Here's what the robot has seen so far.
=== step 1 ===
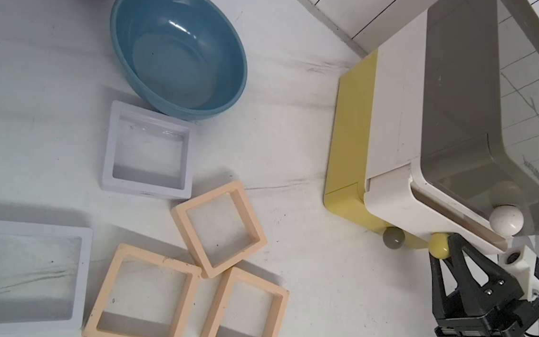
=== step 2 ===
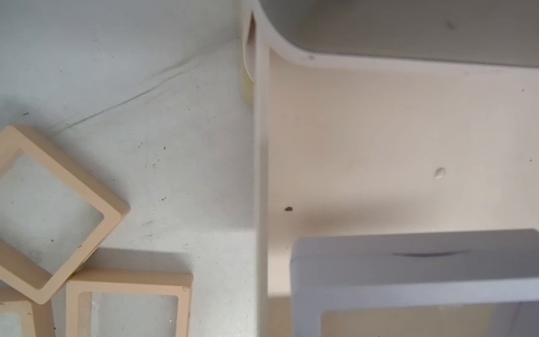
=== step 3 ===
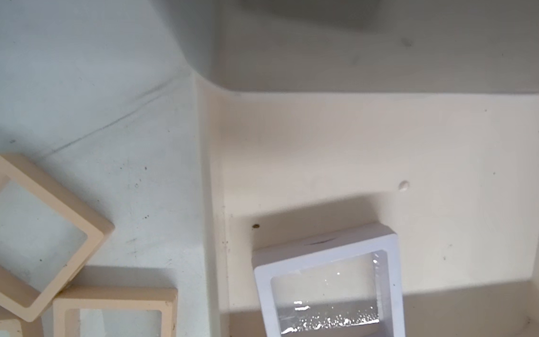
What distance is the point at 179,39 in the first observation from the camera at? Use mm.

349

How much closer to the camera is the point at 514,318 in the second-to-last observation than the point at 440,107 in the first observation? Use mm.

215

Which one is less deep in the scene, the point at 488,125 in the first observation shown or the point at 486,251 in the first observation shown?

point at 488,125 in the first observation shown

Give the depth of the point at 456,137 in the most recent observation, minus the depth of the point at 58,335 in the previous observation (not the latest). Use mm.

-33

